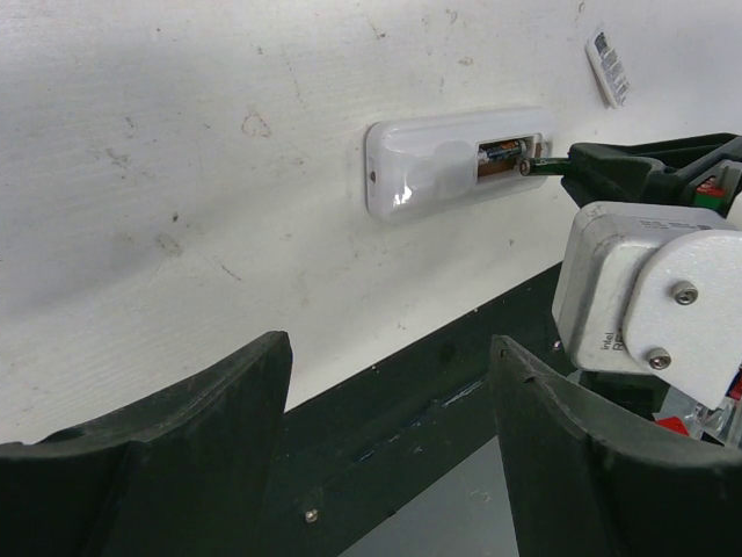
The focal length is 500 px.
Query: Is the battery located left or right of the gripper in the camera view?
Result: right
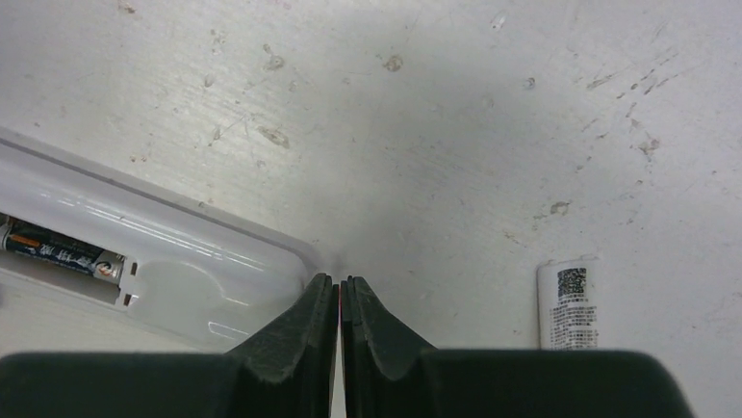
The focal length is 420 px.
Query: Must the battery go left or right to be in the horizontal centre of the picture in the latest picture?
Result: right
